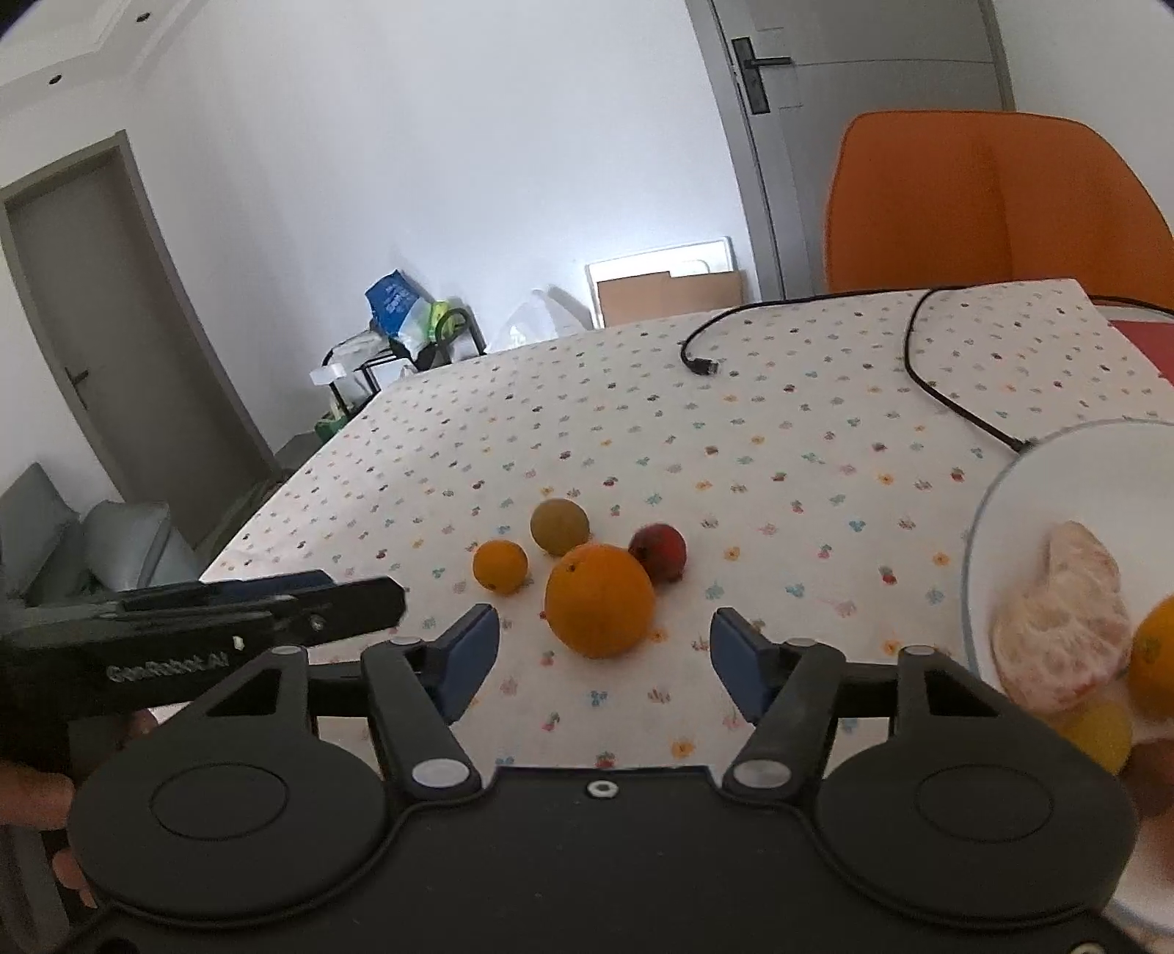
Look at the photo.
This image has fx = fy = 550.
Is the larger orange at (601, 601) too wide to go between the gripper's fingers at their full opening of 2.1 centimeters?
yes
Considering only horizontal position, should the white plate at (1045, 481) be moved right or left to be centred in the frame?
left
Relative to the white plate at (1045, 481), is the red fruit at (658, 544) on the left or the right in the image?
left
